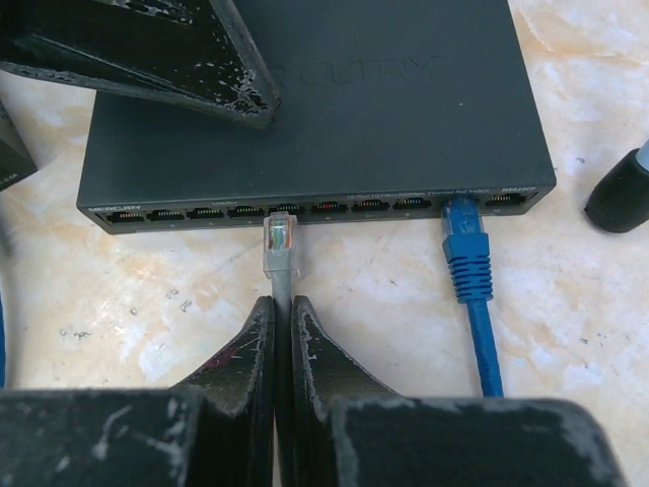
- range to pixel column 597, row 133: 7.1 inches
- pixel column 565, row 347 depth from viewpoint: 5.9 inches
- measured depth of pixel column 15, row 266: 6.3 inches
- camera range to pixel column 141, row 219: 6.0 inches
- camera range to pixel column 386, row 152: 5.9 inches
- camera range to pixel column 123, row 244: 6.4 inches
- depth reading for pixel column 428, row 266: 6.3 inches
